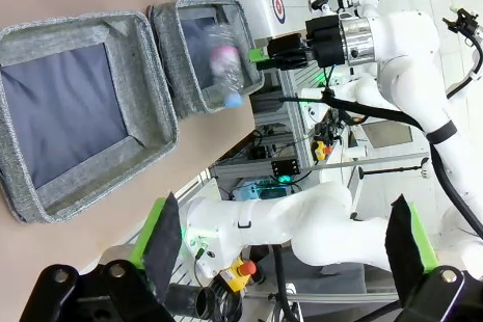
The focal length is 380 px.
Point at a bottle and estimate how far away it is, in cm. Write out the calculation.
Pixel: (225, 63)
Opposite edges: (212, 68), (240, 63)
Apparent size = √((240 - 212)² + (68 - 63)²) = 28 px
Real size ≈ 6.7 cm
Depth = focal length × real size / apparent size = 380 × 6.7 / 28 = 90.9 cm
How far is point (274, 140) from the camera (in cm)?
222.6
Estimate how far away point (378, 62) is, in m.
0.672
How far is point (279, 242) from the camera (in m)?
0.852
